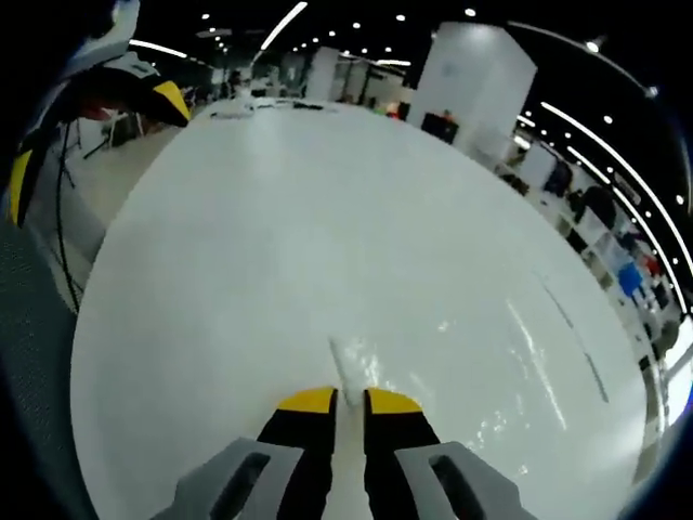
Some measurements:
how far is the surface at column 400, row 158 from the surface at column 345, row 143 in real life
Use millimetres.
approx. 130 millimetres
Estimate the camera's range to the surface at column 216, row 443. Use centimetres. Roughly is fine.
approx. 8 centimetres
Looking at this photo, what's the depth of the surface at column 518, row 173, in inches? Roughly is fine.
approx. 60 inches
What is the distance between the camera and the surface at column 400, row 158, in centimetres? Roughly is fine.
approx. 48 centimetres
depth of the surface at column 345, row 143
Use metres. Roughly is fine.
approx. 0.46 metres
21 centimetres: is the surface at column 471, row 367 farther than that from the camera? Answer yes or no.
no
